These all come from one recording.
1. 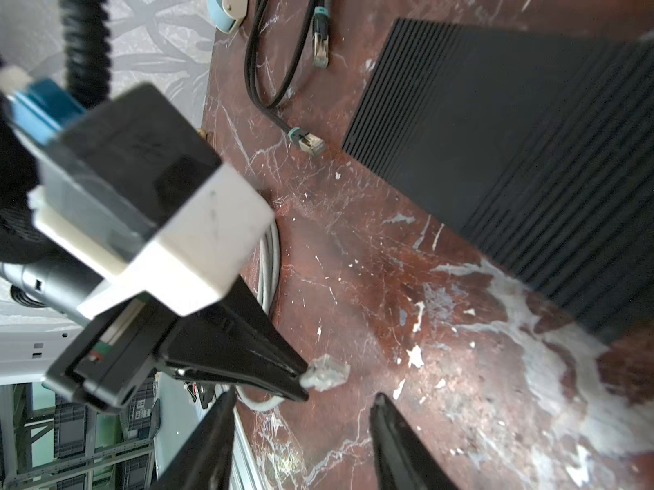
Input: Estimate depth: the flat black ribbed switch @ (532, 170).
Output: About 3.9 inches
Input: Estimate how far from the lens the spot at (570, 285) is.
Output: About 3.5 inches
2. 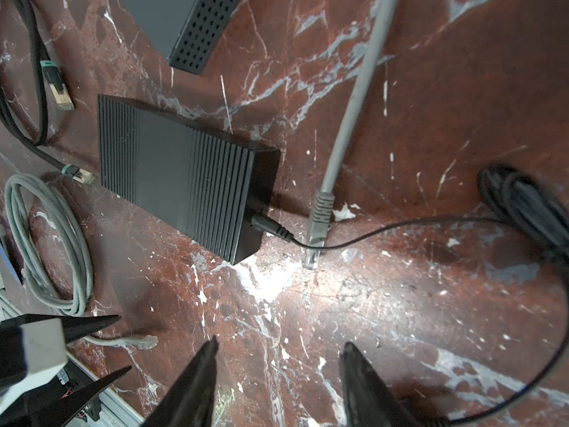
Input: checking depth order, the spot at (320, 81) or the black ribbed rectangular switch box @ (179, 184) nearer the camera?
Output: The spot at (320, 81)
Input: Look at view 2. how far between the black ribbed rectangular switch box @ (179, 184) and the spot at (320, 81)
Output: About 4.0 inches
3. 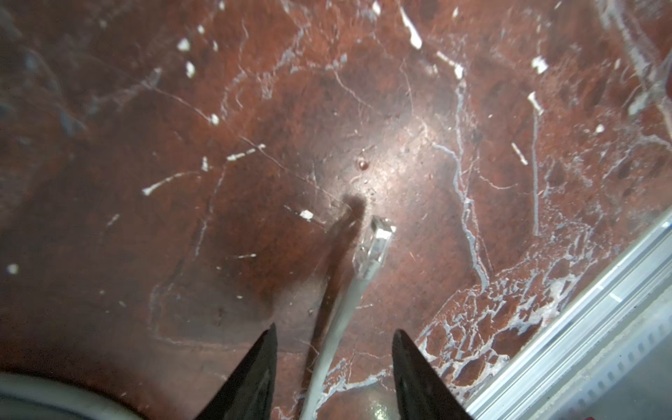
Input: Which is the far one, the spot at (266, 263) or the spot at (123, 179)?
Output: The spot at (266, 263)
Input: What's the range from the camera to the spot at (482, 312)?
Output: About 5.6 inches
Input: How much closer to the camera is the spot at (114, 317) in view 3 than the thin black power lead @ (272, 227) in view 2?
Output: 1.9 inches
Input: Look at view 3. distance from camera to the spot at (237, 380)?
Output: About 2.7 inches
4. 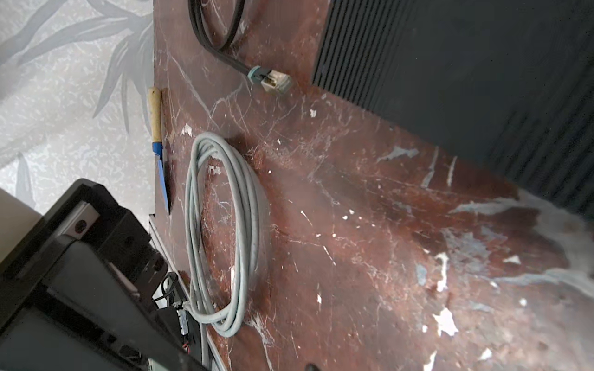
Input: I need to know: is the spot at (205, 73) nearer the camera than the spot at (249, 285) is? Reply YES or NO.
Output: NO
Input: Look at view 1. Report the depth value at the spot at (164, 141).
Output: About 2.4 inches
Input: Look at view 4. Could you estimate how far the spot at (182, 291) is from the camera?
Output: About 19.1 inches
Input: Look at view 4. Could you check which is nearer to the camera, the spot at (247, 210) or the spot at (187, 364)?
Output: The spot at (187, 364)
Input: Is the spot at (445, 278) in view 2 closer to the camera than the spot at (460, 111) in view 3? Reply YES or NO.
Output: NO
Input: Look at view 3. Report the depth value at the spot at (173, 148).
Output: About 3.1 inches
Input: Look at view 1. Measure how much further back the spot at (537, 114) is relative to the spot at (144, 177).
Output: About 1.6 inches
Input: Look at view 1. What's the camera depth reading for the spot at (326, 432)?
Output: About 8.0 inches
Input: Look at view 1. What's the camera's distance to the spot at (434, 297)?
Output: About 5.9 inches
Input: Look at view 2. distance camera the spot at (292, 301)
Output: About 6.5 inches
